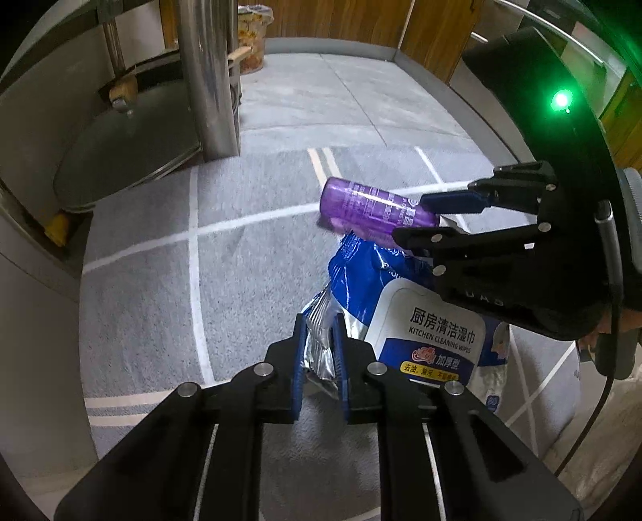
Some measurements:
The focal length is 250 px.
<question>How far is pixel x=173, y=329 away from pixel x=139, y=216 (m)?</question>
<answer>approx. 0.111 m</answer>
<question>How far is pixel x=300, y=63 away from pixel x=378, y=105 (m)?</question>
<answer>approx. 0.469 m</answer>
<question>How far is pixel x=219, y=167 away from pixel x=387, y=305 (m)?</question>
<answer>approx. 0.189 m</answer>
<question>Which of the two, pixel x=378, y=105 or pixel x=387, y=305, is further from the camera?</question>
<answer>pixel x=378, y=105</answer>
